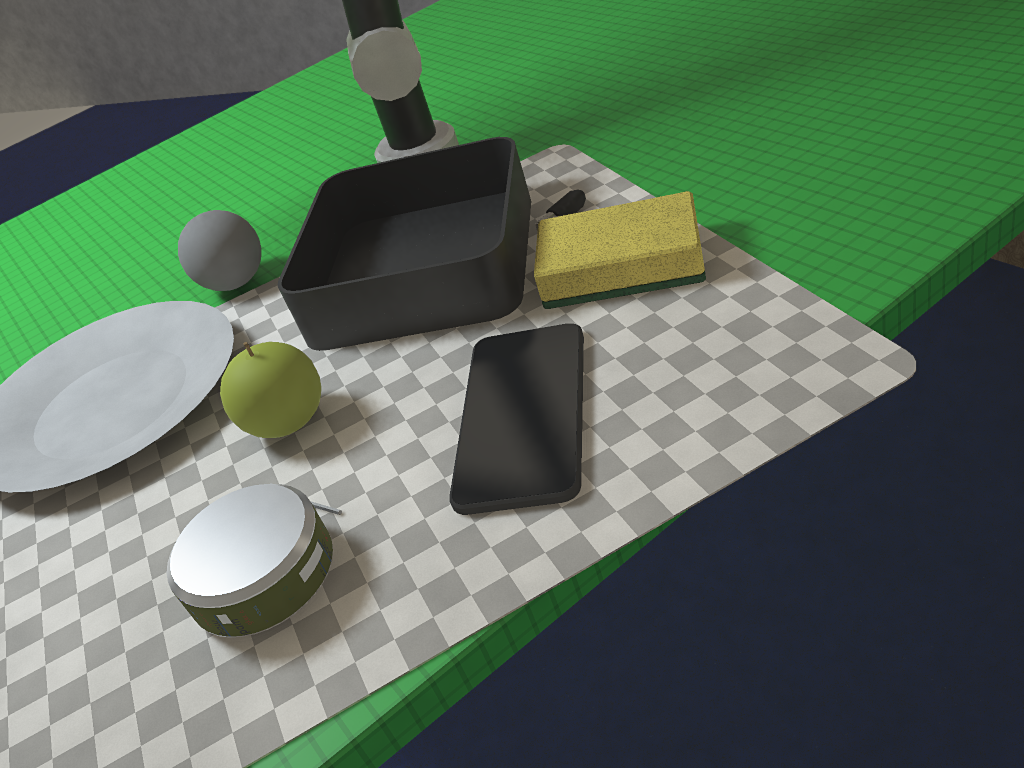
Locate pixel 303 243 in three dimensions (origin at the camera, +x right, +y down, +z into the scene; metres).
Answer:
(-0.161, -0.108, 0.726)

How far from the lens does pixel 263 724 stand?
0.455 m

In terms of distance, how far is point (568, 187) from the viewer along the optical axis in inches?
30.76

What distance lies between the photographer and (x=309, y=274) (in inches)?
28.64

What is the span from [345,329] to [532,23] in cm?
59.5

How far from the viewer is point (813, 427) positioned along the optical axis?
1.668ft

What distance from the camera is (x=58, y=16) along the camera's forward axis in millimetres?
4325

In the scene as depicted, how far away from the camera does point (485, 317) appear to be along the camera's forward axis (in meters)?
0.662

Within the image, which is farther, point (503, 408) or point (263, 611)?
point (503, 408)

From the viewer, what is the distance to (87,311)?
0.841 metres

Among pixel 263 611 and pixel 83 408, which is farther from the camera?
pixel 83 408

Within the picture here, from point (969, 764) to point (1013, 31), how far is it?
955mm

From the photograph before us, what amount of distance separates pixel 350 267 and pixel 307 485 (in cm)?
24.5

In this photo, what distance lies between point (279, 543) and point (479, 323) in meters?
0.233

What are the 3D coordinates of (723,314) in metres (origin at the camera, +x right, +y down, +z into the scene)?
(0.135, -0.044, 0.602)

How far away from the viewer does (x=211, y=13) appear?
3963 mm

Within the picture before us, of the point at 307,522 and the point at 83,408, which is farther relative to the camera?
the point at 83,408
